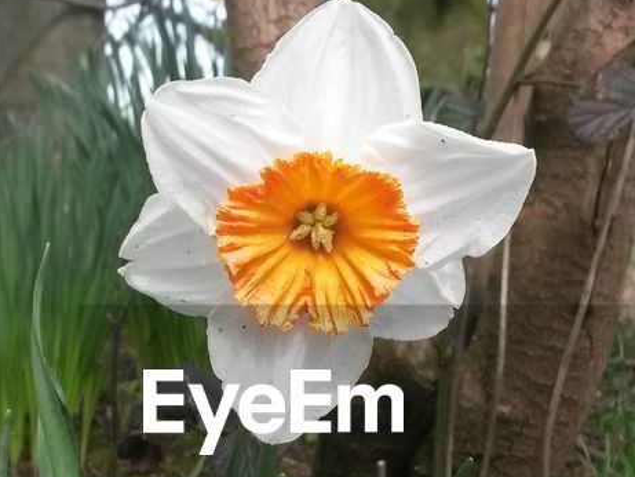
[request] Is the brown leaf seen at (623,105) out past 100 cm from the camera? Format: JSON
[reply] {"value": false}
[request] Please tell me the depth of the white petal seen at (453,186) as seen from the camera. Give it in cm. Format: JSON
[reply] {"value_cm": 39.2}
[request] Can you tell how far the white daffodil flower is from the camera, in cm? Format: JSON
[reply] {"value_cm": 39.0}
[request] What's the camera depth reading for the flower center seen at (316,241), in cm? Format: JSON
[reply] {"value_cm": 38.8}
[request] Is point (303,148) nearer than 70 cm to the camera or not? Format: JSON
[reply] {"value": true}
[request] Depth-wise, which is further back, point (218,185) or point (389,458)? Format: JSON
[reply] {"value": "point (389,458)"}
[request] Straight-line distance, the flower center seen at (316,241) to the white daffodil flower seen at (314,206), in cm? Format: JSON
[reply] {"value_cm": 0.9}
